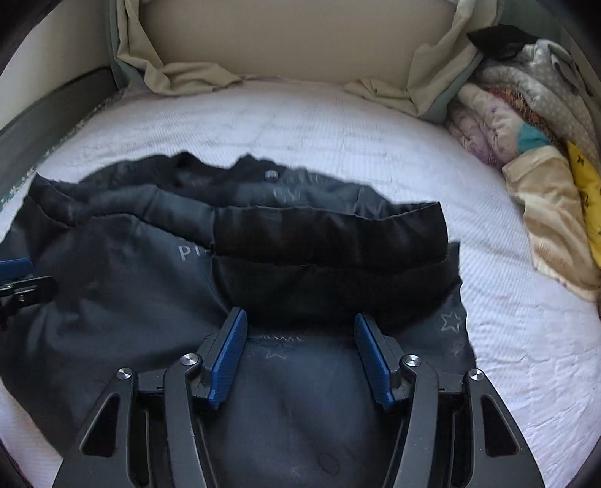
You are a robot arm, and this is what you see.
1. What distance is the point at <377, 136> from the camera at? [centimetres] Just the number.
40.5
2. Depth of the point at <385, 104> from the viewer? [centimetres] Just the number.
58.8
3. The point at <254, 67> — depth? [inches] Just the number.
27.0
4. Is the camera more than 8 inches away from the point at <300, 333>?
no
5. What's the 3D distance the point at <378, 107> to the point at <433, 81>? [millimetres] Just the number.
217
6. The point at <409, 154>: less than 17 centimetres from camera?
no
